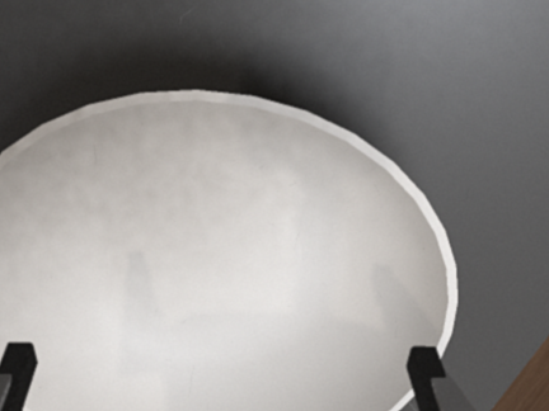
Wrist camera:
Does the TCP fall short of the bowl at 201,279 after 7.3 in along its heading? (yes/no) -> No
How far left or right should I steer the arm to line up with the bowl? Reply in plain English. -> 0.4 in to the left, roughly.
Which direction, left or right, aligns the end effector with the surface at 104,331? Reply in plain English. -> Left, as far as I can tell.
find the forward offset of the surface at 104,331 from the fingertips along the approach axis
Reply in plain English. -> That'd be 3.5 in.
